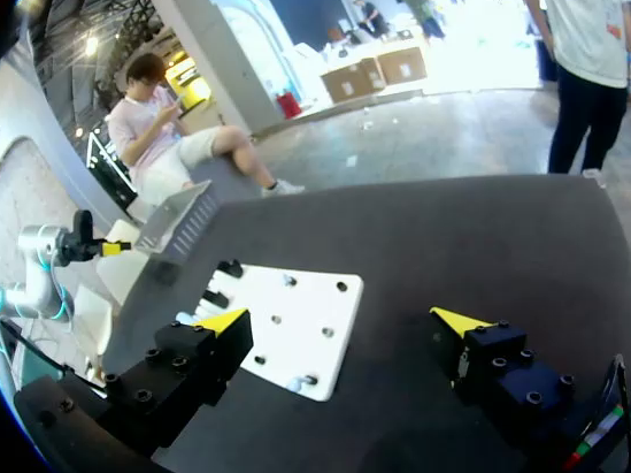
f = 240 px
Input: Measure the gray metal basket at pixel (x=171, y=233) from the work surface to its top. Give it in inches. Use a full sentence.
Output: The gray metal basket at pixel (x=171, y=233) rises 3.1 in from the work surface.
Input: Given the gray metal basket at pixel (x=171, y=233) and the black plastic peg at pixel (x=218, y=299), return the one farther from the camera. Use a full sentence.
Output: Of the gray metal basket at pixel (x=171, y=233) and the black plastic peg at pixel (x=218, y=299), the more remote from the camera is the gray metal basket.
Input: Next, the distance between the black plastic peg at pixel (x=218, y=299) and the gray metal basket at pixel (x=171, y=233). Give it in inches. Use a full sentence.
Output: The black plastic peg at pixel (x=218, y=299) and the gray metal basket at pixel (x=171, y=233) sit about 10.8 in from each other.
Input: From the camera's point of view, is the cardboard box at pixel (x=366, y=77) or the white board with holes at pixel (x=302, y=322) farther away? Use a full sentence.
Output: For the white board with holes at pixel (x=302, y=322) versus the cardboard box at pixel (x=366, y=77), the deeper object is the cardboard box.
